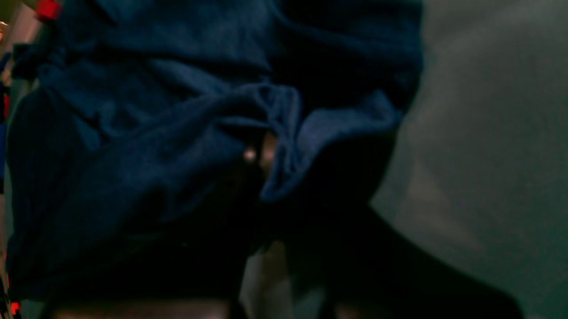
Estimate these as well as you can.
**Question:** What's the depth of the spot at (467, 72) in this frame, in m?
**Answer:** 0.087 metres

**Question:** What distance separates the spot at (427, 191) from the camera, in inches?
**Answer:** 3.6 inches

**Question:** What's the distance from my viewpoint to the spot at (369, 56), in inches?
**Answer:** 3.5 inches

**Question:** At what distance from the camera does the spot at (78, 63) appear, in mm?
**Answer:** 218 millimetres

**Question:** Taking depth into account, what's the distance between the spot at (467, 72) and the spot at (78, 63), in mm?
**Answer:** 291 millimetres

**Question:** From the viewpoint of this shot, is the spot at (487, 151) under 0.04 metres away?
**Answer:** no

